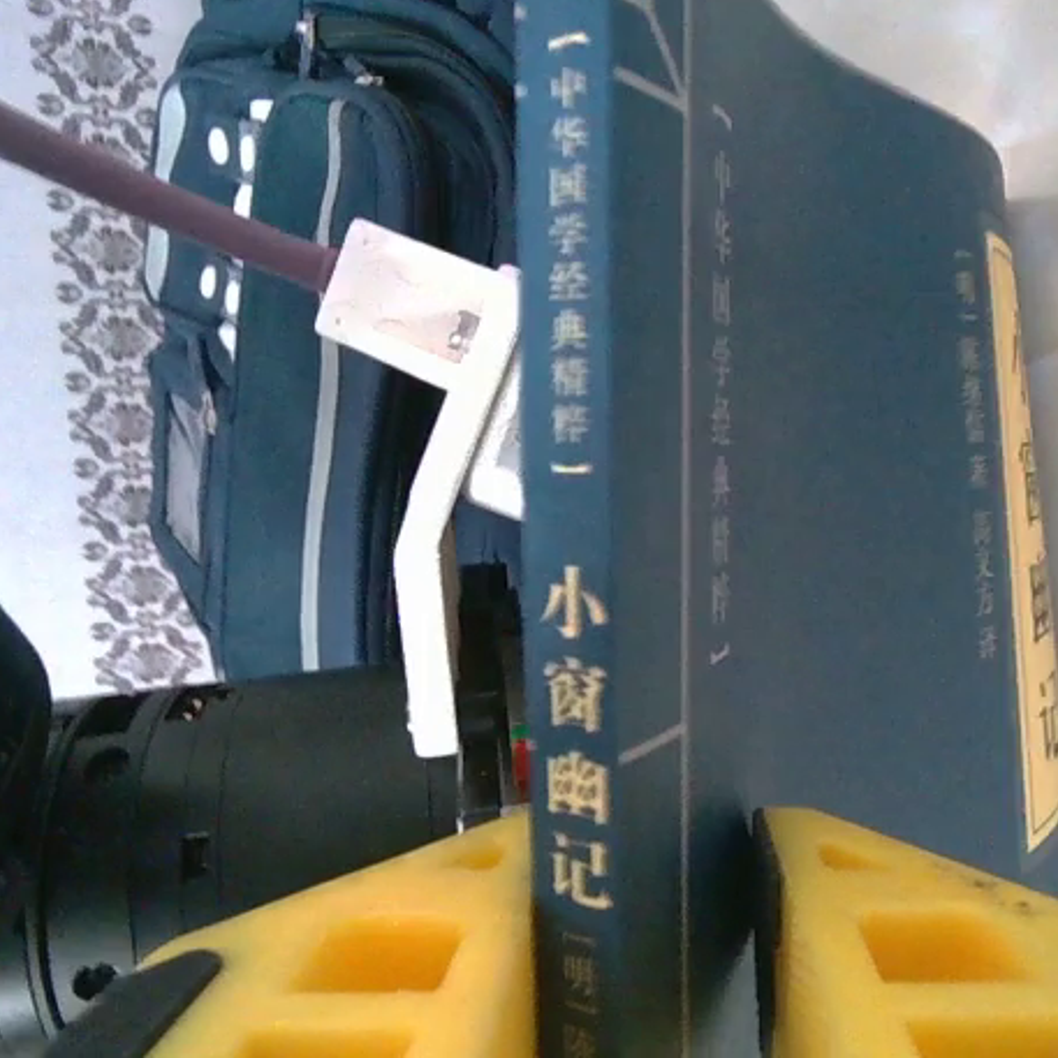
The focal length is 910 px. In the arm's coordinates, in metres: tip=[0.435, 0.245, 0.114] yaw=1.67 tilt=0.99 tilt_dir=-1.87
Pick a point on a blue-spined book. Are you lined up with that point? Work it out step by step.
Blue-spined book: pixel (785, 593)
Spot straight below the gripper: (895, 772)
Error right in the image: about 0.002 m
Error up in the image: about 0.026 m
Image right, in the arm's axes = (cos(yaw), sin(yaw)) = (cos(1.67), sin(1.67)) = (-0.099, 0.995)
Image up, in the arm's axes = (-sin(yaw), cos(yaw)) = (-0.995, -0.099)
Move = error right * image right + error up * image up = 0.002 * (-0.099, 0.995) + 0.026 * (-0.995, -0.099) = (-0.026, -0.001) m
Target = tip + move = (0.435, 0.245) + (-0.026, -0.001) = (0.409, 0.244) m
Distance to move = sqrt((-0.026)^2 + (-0.001)^2) = 0.026 m
Lined up (within 0.02 m)? 0.026 >= 0.02, so no
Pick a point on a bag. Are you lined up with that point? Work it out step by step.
Bag: pixel (327, 103)
Spot straight below the gripper: (895, 772)
Error right in the image: about -0.210 m
Error up in the image: about 0.133 m
Image right, in the arm's axes = (cos(yaw), sin(yaw)) = (cos(1.67), sin(1.67)) = (-0.099, 0.995)
Image up, in the arm's axes = (-sin(yaw), cos(yaw)) = (-0.995, -0.099)
Move = error right * image right + error up * image up = -0.210 * (-0.099, 0.995) + 0.133 * (-0.995, -0.099) = (-0.112, -0.222) m
Target = tip + move = (0.435, 0.245) + (-0.112, -0.222) = (0.323, 0.023) m
Distance to move = sqrt((-0.112)^2 + (-0.222)^2) = 0.249 m
Lined up (within 0.02 m)? 0.249 >= 0.02, so no
